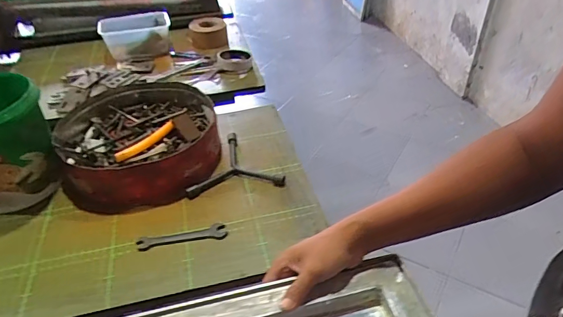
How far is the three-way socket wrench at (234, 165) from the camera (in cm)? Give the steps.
Edge pixels: (192, 186), (283, 185)
Real span parallel to the image plane ≈ 15.6 cm
Span in pixels = √((283 - 192)² + (186 - 185)²) = 91 px
Focal length ≈ 410 px
Distance from the camera = focal length · real span / span in pixels = 410 · 15.6 / 91 = 70.3 cm
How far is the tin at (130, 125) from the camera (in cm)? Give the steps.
Edge pixels: (53, 148), (221, 148)
Real span parallel to the image plane ≈ 29.2 cm
Span in pixels = 221 - 53 = 168 px
Distance from the camera = focal length · real span / span in pixels = 410 · 29.2 / 168 = 71.3 cm
